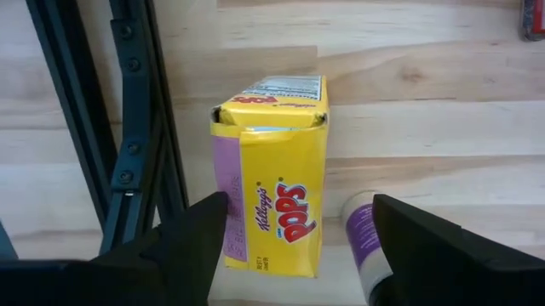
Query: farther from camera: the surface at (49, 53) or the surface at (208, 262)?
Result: Looks like the surface at (49, 53).
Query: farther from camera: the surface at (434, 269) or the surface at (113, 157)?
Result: Looks like the surface at (113, 157).
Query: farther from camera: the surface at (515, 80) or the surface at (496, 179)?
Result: Looks like the surface at (496, 179).
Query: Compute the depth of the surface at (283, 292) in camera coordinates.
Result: 28.6 cm, roughly.
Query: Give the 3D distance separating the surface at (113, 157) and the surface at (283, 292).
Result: Estimated: 21.0 cm.
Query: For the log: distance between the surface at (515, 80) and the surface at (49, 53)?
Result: It comes to 32.5 cm.
